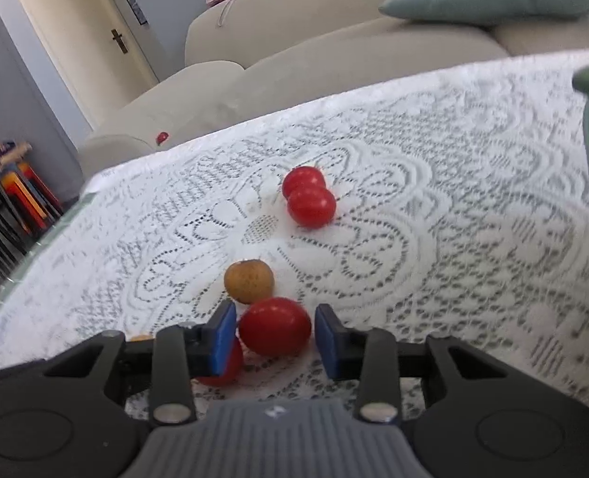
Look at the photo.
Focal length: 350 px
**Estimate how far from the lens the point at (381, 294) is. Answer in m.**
0.173

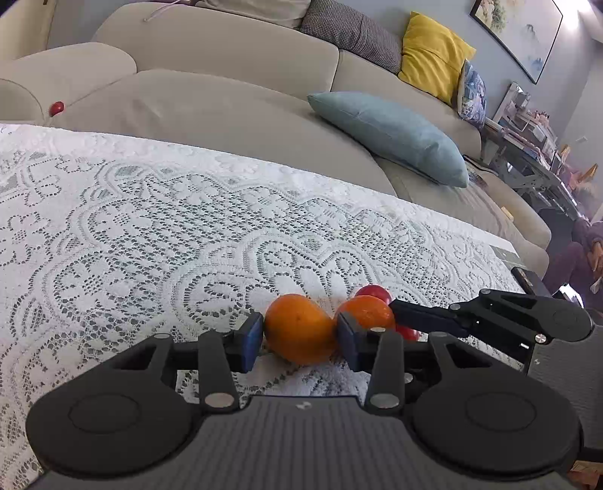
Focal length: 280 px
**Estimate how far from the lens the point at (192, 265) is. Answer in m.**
0.195

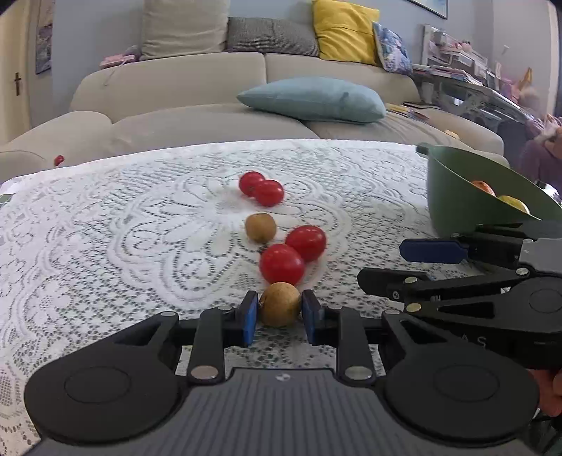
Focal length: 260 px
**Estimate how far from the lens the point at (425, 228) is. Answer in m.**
0.267

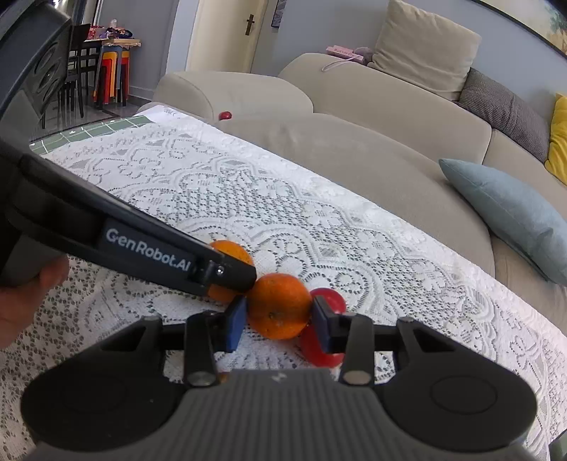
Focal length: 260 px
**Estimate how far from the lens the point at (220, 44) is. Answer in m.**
2.035

